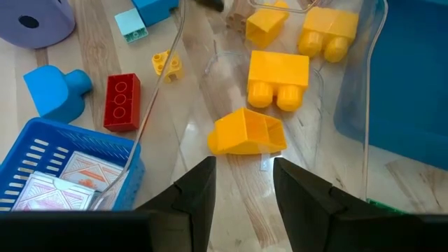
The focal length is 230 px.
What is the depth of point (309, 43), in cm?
27.0
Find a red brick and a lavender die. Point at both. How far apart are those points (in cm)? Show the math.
Red brick: pixel (123, 101), depth ≈ 25.5 cm
Lavender die: pixel (35, 20), depth ≈ 27.7 cm
Difference in the image plane ≈ 15.7 cm
Depth difference = 27.7 - 25.5 = 2.2 cm
Distance = √(difference in the image plane² + depth difference²) = √(15.7² + 2.2²) = 15.9 cm
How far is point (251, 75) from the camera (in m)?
0.24
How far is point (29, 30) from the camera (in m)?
0.28
